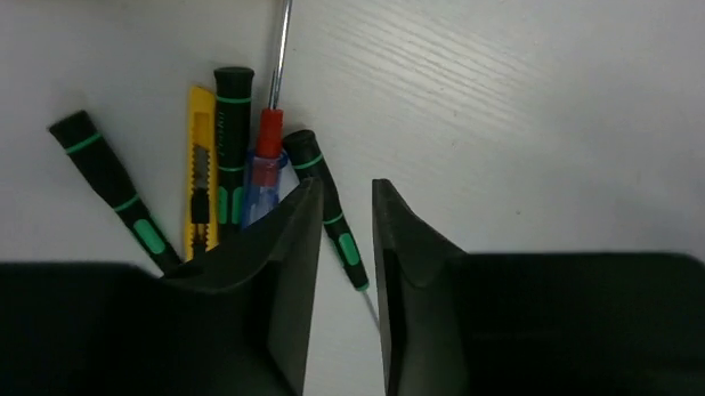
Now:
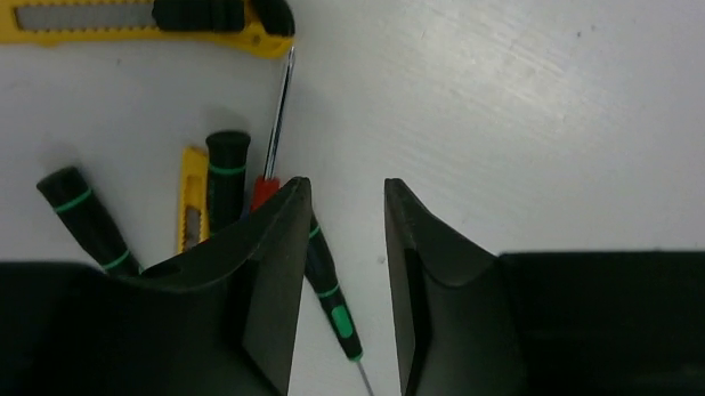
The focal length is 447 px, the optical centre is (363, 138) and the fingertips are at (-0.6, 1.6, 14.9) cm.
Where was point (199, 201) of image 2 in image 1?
[207, 138]
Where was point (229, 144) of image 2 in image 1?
[235, 73]
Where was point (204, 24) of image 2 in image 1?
out of view
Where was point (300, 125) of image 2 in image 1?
[299, 56]
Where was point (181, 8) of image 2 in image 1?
out of view
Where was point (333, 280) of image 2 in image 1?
[337, 207]
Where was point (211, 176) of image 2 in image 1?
[219, 107]
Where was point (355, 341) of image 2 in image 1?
[361, 271]
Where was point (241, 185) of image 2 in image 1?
[248, 116]
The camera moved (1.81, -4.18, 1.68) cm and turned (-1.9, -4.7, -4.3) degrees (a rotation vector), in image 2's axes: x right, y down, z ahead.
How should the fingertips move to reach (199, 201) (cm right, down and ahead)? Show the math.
Same point in image 1: (207, 138)
Lens distortion: small
Without the rotation = (207, 138) rotated by (1.9, 4.7, 4.3) degrees = (248, 113)
Parallax in y = 113 − 201 = -88 px
Pixels from centre = 113 − 138 = -25 px
Depth = (focal length × move down − pixels from centre × move ahead) / parallax = (447 × (-4.18) − (-25) × 1.68) / (-88) = (-1868.46 − (-42)) / (-88) = -1826.46 / (-88) = 20.8 cm
Right of the camera = (x − centre x) × depth / focal length = (199 − 363) × 20.8 / 447 = -7.6 cm
Down from the camera = (y − centre y) × depth / focal length = (201 − 138) × 20.8 / 447 = 2.9 cm
Offset = (right, down, depth) − fingertips = (-7.6, 2.9, 20.8) − (-0.6, 1.6, 14.9) = (-7.0, 1.3, 5.9) cm
Would closing now pinch that exact spot? no
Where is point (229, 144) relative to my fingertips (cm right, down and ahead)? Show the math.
Same point in image 1: (235, 73)
Lens distortion: small
Without the rotation = (235, 73) rotated by (1.9, 4.7, 4.3) degrees = (279, 51)
Parallax in y = 51 − 144 = -93 px
Pixels from centre = 51 − 138 = -87 px
Depth = (focal length × move down − pixels from centre × move ahead) / parallax = (447 × (-4.18) − (-87) × 1.68) / (-93) = (-1868.46 − (-146.16)) / (-93) = -1722.3 / (-93) = 18.5 cm
Right of the camera = (x − centre x) × depth / focal length = (229 − 363) × 18.5 / 447 = -5.5 cm
Down from the camera = (y − centre y) × depth / focal length = (144 − 138) × 18.5 / 447 = 0.2 cm
Offset = (right, down, depth) − fingertips = (-5.5, 0.2, 18.5) − (-0.6, 1.6, 14.9) = (-4.9, -1.4, 3.6) cm
Would closing now pinch that exact spot? no
